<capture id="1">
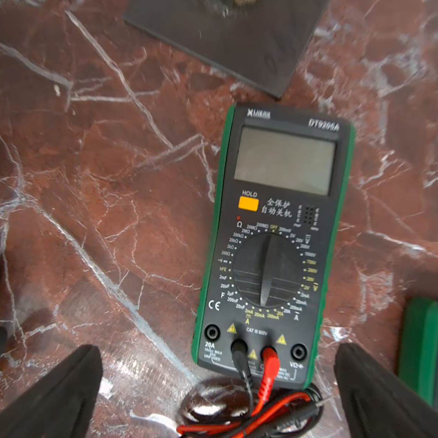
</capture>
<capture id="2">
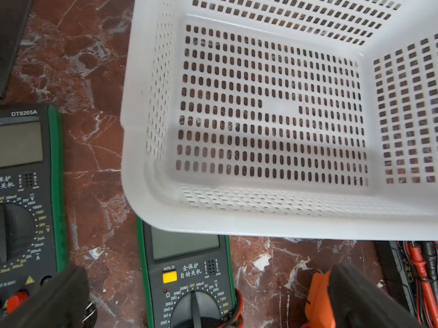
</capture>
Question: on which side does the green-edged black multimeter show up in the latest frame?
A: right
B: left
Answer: B

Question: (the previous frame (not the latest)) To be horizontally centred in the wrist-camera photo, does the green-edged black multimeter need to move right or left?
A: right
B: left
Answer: B

